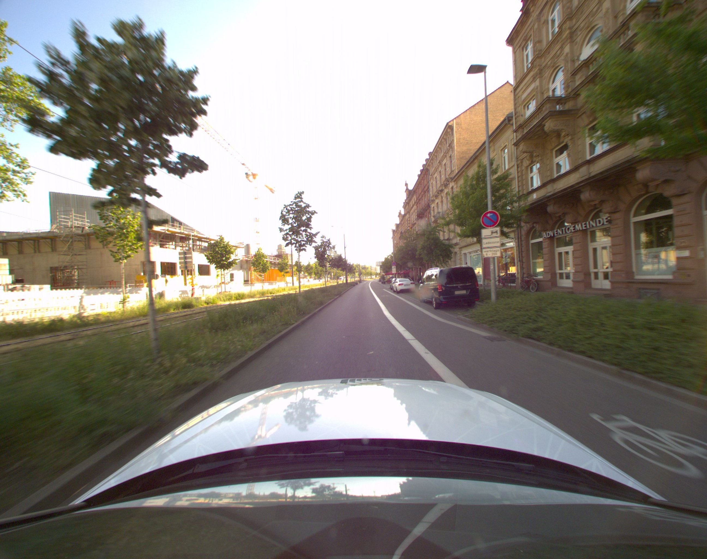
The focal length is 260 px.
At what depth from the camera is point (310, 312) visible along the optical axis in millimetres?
10594

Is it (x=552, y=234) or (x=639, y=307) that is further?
(x=552, y=234)

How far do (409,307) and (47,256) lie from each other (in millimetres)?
59477

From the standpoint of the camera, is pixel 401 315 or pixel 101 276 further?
pixel 101 276

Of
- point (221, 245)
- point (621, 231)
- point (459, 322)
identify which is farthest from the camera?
point (221, 245)

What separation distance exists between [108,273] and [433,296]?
50204 mm

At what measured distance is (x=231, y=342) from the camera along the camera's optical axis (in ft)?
18.2

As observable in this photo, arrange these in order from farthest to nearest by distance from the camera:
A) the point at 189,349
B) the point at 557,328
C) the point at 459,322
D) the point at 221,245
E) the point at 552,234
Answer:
the point at 221,245 → the point at 552,234 → the point at 459,322 → the point at 557,328 → the point at 189,349

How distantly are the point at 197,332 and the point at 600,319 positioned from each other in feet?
24.4

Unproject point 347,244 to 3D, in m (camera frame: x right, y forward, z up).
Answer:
(-2.08, 49.26, 6.16)

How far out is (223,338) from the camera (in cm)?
546

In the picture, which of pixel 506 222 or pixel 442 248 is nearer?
pixel 506 222

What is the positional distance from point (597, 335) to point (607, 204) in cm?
1014

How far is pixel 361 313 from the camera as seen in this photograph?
1094cm

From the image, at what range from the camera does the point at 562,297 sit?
23.5 ft

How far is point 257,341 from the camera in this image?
234 inches

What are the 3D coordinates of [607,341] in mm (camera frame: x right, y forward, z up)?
(4155, 4416, -1041)

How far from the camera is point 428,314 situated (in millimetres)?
10496

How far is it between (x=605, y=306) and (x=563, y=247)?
38.0ft

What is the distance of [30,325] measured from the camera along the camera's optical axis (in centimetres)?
931

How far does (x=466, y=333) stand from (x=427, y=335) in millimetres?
1051

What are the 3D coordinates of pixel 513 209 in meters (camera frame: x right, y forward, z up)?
(7.53, 12.84, 3.28)

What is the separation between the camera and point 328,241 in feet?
78.2
